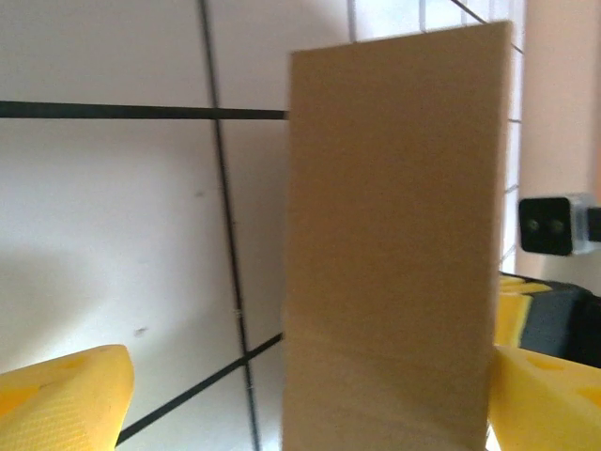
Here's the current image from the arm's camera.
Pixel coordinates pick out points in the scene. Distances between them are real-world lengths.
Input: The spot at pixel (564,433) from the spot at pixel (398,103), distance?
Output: 7.2 cm
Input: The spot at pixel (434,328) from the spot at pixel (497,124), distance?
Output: 4.7 cm
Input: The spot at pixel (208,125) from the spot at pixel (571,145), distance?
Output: 64.5 cm
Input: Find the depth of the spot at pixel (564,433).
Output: 6.5 cm
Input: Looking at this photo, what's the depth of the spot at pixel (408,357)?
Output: 8.7 cm
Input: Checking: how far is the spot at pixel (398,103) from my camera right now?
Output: 8.6 cm
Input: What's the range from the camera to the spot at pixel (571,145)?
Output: 57.7 cm
